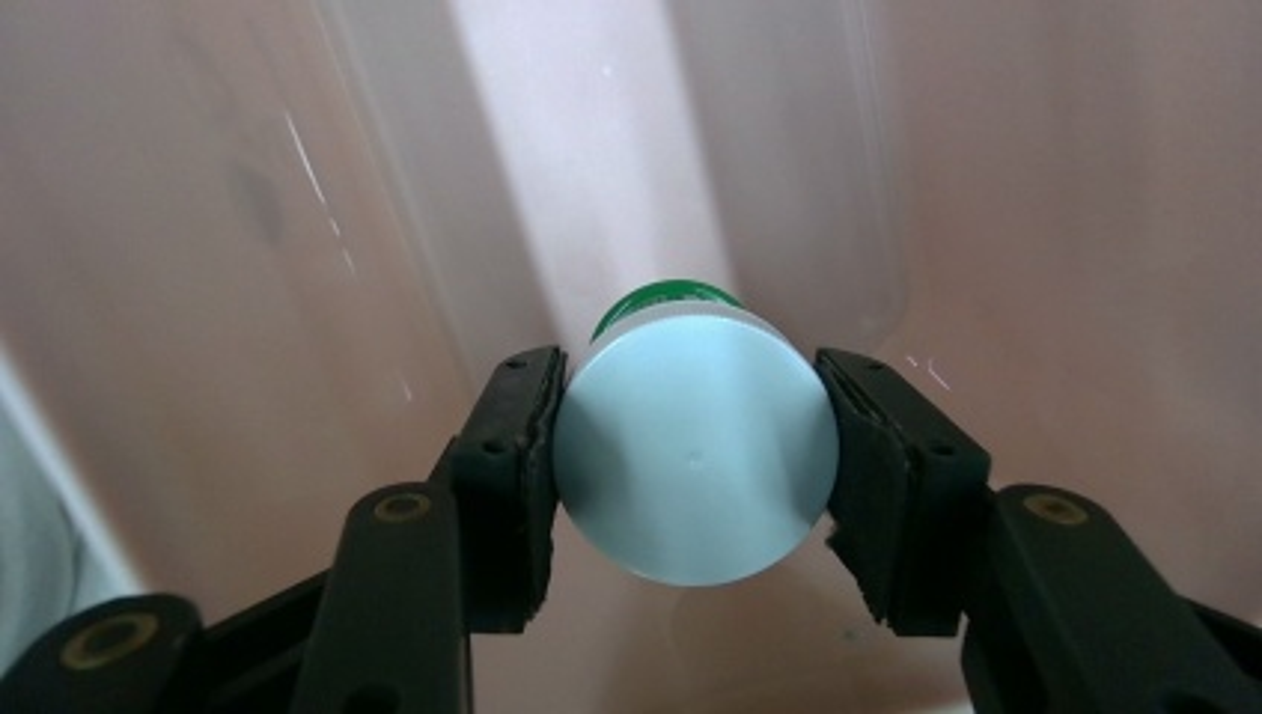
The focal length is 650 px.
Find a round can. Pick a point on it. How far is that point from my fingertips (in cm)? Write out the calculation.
Where the fingertips would meet: pixel (681, 393), depth ≈ 11.2 cm
Round can: pixel (686, 447), depth ≈ 8.7 cm
Ahead = object depth − fingertip depth = 8.7 − 11.2 = -2.5 cm
Right of the fingertips ≈ -0.1 cm
Down from the fingertips ≈ 0.6 cm
Distance = √(ahead² + right² + down²) = √((-2.5)² + (-0.1)² + 0.6²) = 2.6 cm
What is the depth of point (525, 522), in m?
0.074
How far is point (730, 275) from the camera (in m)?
0.198
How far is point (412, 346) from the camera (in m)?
0.205
